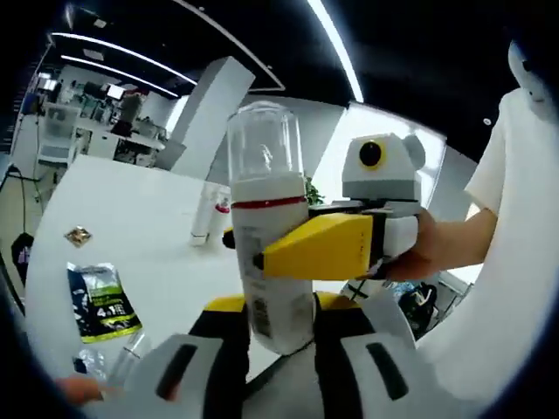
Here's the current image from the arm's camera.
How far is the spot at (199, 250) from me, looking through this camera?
around 18.3 inches

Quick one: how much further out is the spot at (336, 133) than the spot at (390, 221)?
around 103.3 inches

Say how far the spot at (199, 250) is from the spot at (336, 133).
around 111.6 inches

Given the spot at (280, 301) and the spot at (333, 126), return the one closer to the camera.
the spot at (280, 301)

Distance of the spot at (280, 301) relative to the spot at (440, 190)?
around 113.1 inches

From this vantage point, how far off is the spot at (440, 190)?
around 73.8 inches

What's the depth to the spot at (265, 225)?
around 2.9 inches

